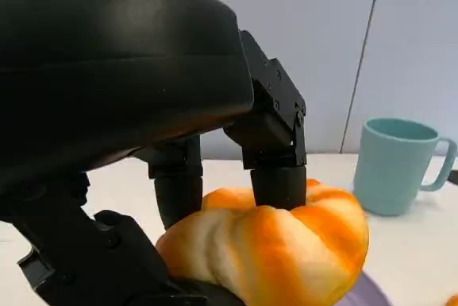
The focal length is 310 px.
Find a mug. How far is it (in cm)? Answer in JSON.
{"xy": [398, 147], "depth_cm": 31.8}
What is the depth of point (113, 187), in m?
0.398
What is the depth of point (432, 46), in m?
0.425
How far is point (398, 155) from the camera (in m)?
0.323
